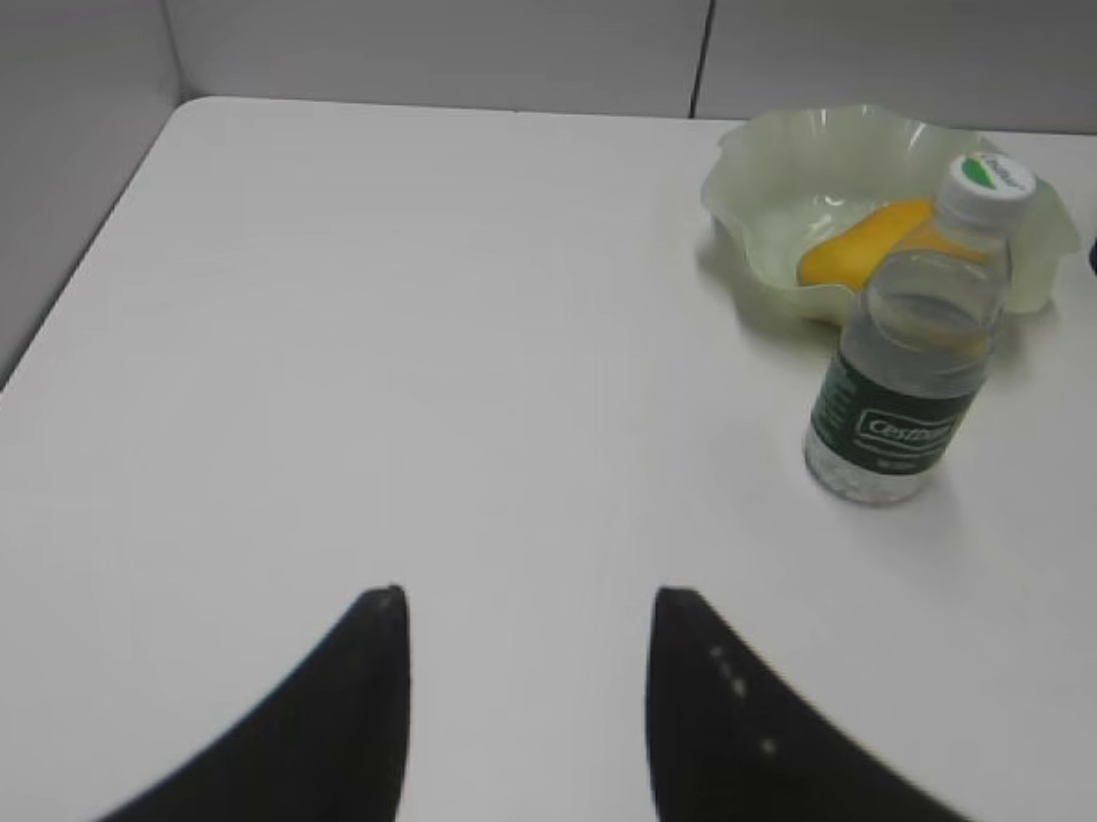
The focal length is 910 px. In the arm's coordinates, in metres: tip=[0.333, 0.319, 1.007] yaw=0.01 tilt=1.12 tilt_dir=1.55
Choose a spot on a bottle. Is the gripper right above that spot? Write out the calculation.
Bottle: at (905, 374)
Spot straight below the gripper: below the picture
Error right in the picture ≈ 0.174 m
Error up in the picture ≈ 0.216 m
Picture right, in the arm's axes = (cos(yaw), sin(yaw)) = (cos(0.01), sin(0.01)) = (1.000, 0.010)
Picture up, in the arm's axes = (-sin(yaw), cos(yaw)) = (-0.010, 1.000)
Move = error right × picture right + error up × picture up = 0.174 × (1.000, 0.010) + 0.216 × (-0.010, 1.000) = (0.172, 0.218) m
Target = tip + move = (0.333, 0.319) + (0.172, 0.218) = (0.505, 0.537) m
Length of the move = √(0.172² + 0.218²) = 0.278 m
Lined up (within 0.02 m)? 0.278 ≥ 0.02, so no
